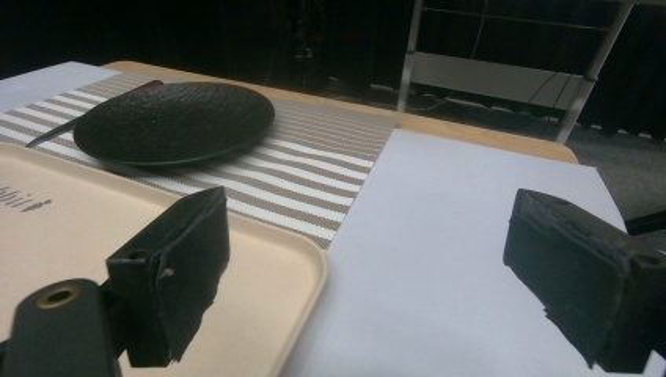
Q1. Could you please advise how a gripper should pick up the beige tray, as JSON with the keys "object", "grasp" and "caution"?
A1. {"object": "beige tray", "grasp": "hold it firmly by the raised rim", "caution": "keep it level and lift slowly so it does not tip or bump nearby items"}

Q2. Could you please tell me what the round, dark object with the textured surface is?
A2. A black plate

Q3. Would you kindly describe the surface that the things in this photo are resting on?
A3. They are on a table with a white covering and a striped brown and white placemat.

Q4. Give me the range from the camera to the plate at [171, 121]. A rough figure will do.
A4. 40 centimetres.

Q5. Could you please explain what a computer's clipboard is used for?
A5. A clipboard temporarily holds copied or cut content so that it can be pasted somewhere else.

